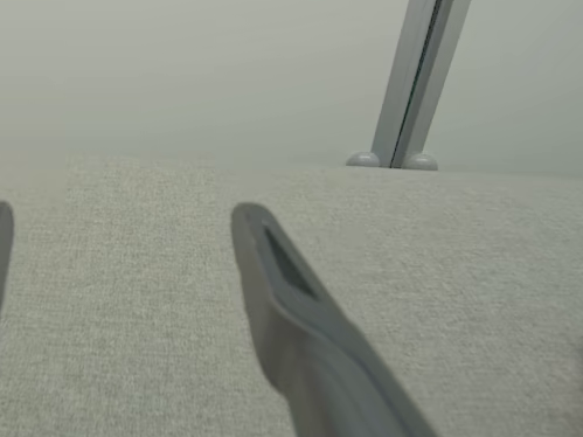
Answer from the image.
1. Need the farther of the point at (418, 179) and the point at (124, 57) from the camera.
the point at (124, 57)
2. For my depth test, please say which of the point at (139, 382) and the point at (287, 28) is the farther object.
the point at (287, 28)
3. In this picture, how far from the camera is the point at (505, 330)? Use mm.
290 millimeters
